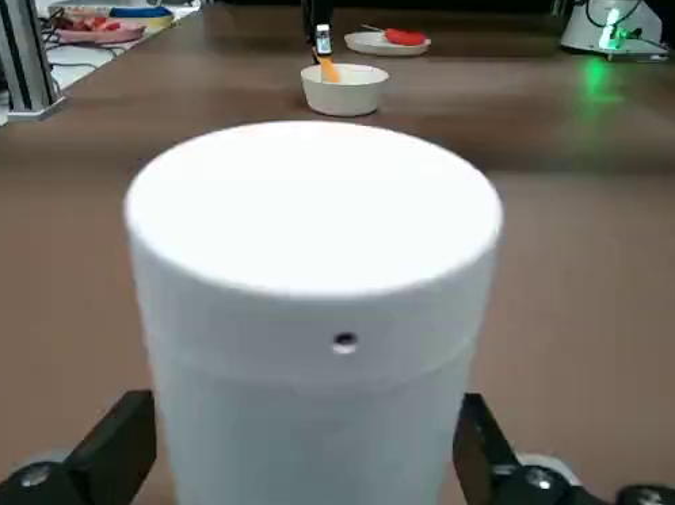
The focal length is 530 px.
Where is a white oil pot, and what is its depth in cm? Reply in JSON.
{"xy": [315, 333], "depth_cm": 7.4}
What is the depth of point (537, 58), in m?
1.06
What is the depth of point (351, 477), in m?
0.09
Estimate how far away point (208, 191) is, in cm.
8.9
